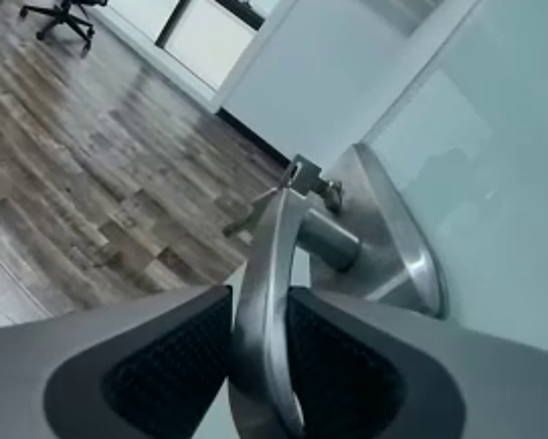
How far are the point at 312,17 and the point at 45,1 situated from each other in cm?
247.5

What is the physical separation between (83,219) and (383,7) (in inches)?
96.33

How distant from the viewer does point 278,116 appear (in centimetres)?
255.8

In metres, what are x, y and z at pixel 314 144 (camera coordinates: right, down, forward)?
(0.358, -0.642, 2.600)

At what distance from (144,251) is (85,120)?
883mm

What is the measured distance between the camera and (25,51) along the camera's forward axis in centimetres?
143.4

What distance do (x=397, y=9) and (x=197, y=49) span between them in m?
1.87

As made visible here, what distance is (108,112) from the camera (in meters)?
1.70

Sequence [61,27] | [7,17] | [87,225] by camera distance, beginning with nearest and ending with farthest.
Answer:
[87,225] → [7,17] → [61,27]

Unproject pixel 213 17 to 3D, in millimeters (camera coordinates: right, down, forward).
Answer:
(-574, -1872, 2407)

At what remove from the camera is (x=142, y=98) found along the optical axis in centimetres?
207.5

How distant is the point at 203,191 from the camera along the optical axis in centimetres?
187.3

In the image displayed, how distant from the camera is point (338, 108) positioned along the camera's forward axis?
94.33 inches

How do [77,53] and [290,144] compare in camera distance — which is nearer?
[77,53]

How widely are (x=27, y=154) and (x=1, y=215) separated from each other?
363 millimetres

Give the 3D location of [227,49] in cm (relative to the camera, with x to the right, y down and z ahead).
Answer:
(-43.8, -157.4, 253.3)

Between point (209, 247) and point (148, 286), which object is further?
point (209, 247)

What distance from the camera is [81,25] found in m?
1.89

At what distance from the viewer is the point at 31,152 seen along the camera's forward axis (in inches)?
45.77

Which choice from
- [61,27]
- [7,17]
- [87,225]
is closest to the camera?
[87,225]

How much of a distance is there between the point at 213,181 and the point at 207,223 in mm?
401

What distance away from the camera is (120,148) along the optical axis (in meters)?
1.59

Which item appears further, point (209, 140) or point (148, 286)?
point (209, 140)
